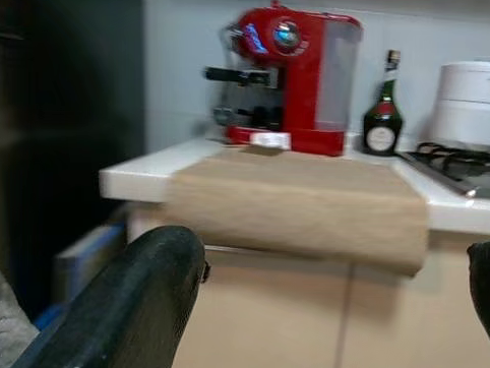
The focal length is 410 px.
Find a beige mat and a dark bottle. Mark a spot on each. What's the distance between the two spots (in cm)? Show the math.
Beige mat: at (298, 204), depth ≈ 50.1 cm
Dark bottle: at (385, 102), depth ≈ 92.9 cm
Difference in the image plane ≈ 30.8 cm
Depth difference = 92.9 − 50.1 = 42.8 cm
Straight-line distance = √(difference in the image plane² + depth difference²) = √(30.8² + 42.8²) = 52.7 cm
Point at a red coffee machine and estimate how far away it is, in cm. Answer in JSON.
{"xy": [283, 75], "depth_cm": 83.2}
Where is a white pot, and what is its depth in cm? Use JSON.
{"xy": [481, 97], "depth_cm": 79.4}
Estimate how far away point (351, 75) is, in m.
0.87
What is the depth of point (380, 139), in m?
0.93
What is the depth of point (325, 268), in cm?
53.4
